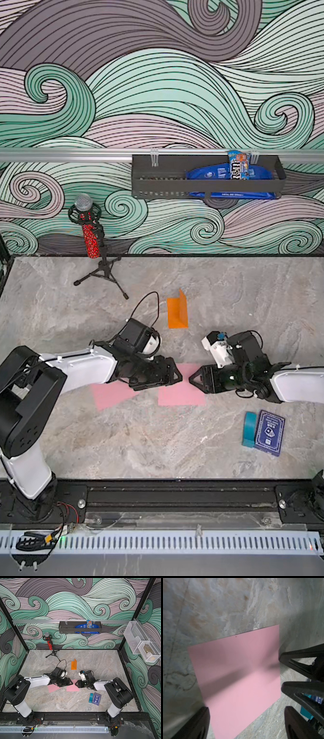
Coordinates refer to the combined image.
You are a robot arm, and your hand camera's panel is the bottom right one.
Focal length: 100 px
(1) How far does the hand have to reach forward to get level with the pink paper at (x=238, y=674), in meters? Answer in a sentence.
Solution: The axial distance from the jaws to the pink paper at (x=238, y=674) is 0.031 m.
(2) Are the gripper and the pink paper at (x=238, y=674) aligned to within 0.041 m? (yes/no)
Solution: Yes
